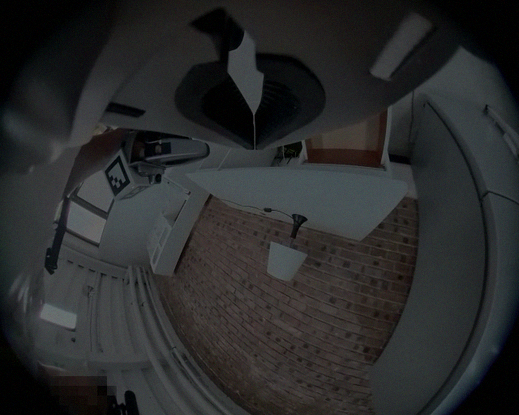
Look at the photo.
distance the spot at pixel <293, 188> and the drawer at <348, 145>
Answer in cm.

It's about 31.0 centimetres.

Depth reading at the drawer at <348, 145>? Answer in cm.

Its depth is about 40.9 centimetres.

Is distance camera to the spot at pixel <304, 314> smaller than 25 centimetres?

No

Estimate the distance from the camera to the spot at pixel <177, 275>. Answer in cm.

I'd estimate 149.6 centimetres.

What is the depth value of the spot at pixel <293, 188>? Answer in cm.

That's 46.2 centimetres.

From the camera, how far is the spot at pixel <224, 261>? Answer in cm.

Maybe 116.4 centimetres.

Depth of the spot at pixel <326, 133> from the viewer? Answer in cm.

Maybe 42.6 centimetres.

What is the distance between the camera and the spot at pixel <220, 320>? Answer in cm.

Maybe 87.7 centimetres.

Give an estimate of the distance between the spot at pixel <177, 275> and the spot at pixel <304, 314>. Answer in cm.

Approximately 174.3 centimetres.

